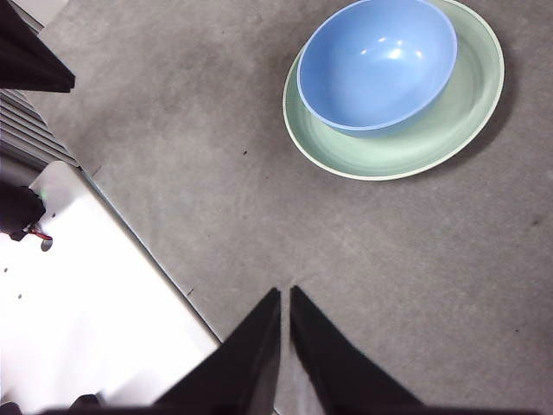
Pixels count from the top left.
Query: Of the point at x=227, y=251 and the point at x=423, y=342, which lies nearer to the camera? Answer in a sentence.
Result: The point at x=423, y=342 is in front.
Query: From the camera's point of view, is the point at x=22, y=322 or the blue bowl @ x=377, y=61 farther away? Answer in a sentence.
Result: I'd go with the point at x=22, y=322.
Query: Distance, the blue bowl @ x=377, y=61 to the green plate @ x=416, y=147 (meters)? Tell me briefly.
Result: approx 0.103 meters
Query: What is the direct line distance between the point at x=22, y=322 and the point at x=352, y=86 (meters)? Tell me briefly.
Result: Around 0.466 meters.
